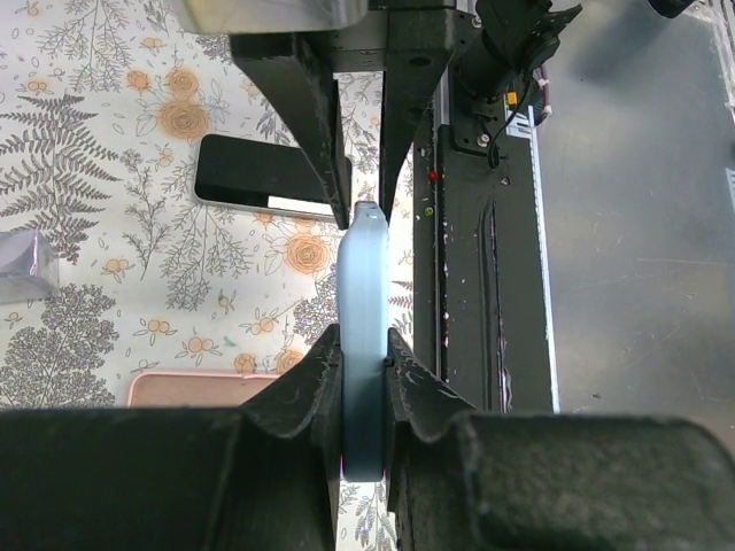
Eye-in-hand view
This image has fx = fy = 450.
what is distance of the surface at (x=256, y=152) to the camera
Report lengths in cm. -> 42.6
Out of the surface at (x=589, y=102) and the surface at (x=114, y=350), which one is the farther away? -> surface at (x=589, y=102)
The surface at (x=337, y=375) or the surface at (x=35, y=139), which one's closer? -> surface at (x=337, y=375)
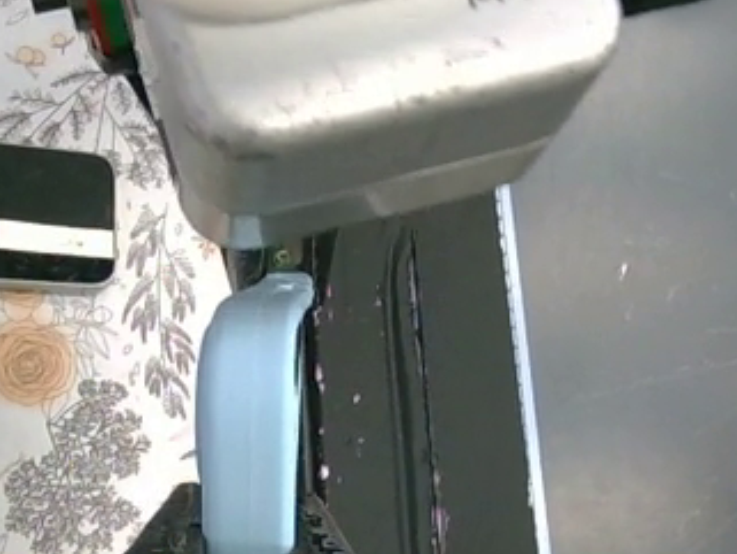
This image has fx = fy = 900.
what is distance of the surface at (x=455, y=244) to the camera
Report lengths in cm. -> 51.9
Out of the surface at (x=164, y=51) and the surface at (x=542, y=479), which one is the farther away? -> surface at (x=542, y=479)
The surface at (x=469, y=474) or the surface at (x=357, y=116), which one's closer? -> surface at (x=357, y=116)
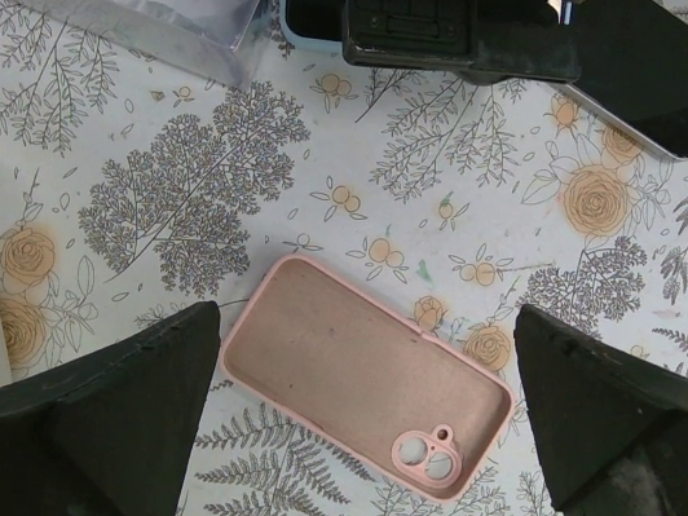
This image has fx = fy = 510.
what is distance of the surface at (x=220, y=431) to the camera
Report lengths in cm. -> 27.3
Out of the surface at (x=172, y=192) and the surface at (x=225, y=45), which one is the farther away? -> surface at (x=172, y=192)
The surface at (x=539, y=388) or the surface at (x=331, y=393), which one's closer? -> surface at (x=539, y=388)
